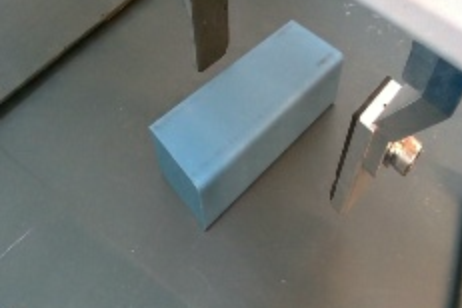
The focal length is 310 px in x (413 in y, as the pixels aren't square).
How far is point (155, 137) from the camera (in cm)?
14.5
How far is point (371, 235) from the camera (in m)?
0.145
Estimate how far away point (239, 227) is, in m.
0.149
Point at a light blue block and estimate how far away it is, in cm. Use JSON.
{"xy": [217, 141], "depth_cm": 14.1}
